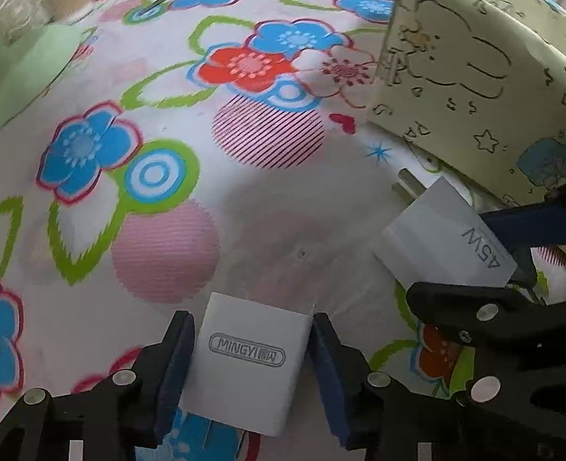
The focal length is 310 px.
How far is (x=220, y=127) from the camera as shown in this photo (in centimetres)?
16.9

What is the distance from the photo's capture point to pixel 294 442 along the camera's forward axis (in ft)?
0.351

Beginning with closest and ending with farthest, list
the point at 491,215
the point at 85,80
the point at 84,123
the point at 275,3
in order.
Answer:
the point at 491,215
the point at 84,123
the point at 85,80
the point at 275,3

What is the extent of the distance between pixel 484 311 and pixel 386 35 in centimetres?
12.0

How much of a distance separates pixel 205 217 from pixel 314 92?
10.5 cm

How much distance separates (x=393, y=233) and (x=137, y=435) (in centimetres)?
11.2

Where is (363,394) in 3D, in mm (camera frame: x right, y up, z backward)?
(23, -44, -74)

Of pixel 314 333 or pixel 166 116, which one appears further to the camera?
pixel 166 116

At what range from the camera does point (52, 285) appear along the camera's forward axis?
0.131 meters

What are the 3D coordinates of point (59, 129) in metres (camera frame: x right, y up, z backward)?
(-0.162, 0.077, -0.176)

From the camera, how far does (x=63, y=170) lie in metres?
0.161

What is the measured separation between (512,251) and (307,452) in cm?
12.7

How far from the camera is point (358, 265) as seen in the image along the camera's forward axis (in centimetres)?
13.8

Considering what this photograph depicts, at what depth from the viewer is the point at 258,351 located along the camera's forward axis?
101 mm

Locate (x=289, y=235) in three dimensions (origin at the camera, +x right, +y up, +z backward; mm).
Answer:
(3, -2, -143)

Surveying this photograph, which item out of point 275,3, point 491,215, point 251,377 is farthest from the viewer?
point 275,3

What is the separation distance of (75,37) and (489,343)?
39.5 centimetres

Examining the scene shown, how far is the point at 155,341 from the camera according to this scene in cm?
12.3

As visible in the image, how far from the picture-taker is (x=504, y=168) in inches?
5.06

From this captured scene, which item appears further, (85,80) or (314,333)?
(85,80)

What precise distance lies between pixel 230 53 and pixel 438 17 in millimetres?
156

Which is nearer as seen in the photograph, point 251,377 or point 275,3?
point 251,377

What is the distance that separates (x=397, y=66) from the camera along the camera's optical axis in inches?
4.91
